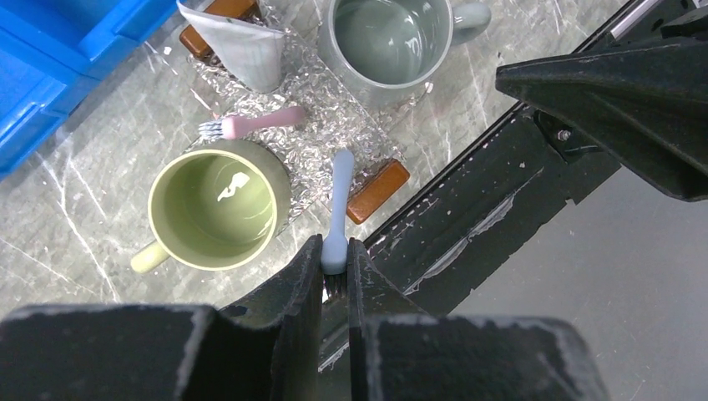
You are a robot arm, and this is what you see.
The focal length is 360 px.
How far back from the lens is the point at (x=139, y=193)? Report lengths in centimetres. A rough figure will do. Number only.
34
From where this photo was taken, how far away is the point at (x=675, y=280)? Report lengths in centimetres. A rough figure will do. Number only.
43
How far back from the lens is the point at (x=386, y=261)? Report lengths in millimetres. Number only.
377
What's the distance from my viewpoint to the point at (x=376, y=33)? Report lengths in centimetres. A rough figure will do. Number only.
34
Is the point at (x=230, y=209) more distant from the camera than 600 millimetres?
no
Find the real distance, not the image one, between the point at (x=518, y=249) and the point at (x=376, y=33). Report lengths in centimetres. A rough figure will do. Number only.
27
